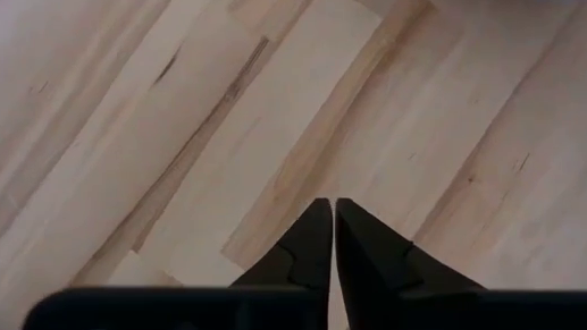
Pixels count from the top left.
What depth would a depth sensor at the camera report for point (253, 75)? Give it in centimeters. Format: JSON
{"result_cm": 22.4}
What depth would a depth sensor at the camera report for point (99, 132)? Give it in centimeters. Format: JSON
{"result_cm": 22.4}
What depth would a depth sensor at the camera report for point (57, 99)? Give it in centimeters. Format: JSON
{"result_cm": 22.3}
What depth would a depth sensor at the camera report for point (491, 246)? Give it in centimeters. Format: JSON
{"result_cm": 23.0}
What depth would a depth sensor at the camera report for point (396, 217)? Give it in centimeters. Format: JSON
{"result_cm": 22.8}
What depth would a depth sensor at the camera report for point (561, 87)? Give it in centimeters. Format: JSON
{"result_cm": 22.6}
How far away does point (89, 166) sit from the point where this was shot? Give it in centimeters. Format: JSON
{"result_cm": 22.5}
